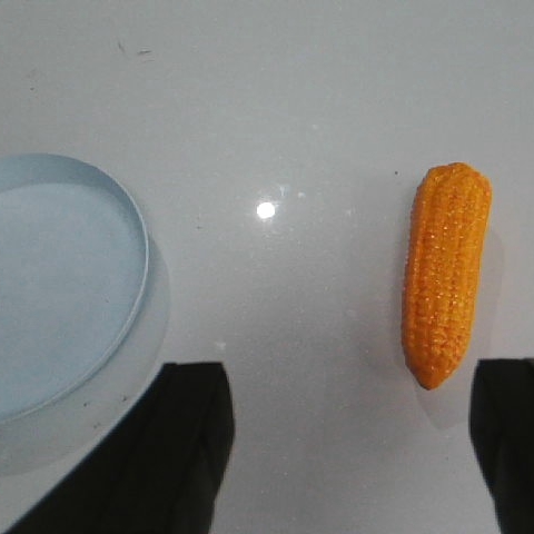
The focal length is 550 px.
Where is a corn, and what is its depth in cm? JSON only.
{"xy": [451, 205], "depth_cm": 31.9}
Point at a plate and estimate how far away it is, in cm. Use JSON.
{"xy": [66, 230], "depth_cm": 37.8}
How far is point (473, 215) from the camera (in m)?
0.317
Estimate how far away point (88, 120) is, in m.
0.421
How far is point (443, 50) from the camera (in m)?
0.427
